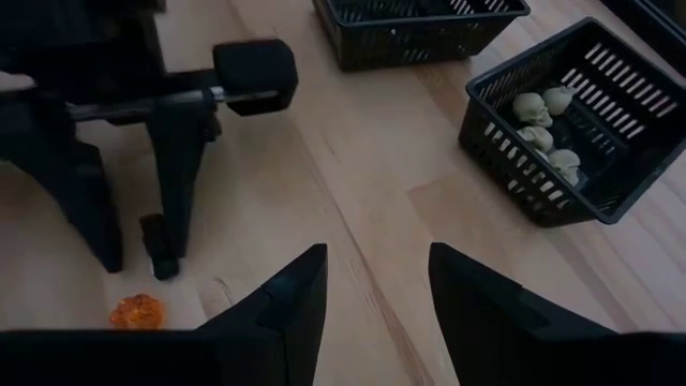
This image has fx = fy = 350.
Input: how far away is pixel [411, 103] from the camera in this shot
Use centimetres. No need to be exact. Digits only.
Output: 27
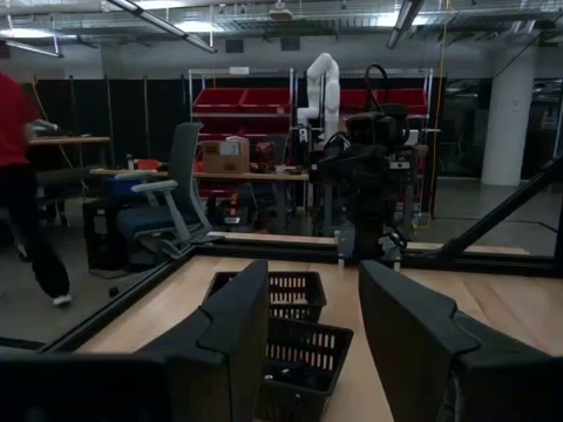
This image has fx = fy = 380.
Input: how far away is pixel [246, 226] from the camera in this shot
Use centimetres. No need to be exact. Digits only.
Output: 271
